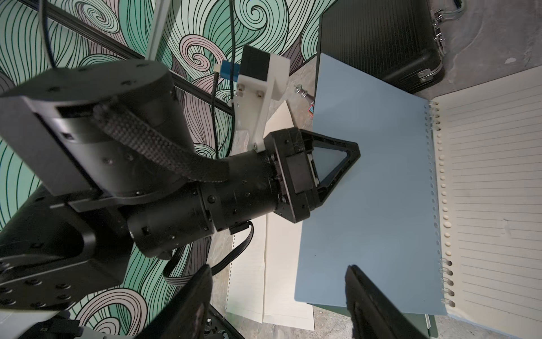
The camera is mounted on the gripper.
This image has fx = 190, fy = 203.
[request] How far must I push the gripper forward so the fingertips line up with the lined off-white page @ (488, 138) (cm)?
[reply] It's 15.9 cm.
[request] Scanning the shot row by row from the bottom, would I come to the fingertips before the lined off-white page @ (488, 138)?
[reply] Yes.
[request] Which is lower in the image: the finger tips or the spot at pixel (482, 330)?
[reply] In the image, the spot at pixel (482, 330) appears lower than the finger tips.
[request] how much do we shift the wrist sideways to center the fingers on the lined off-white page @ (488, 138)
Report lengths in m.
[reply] I'd say 0.255 m right.
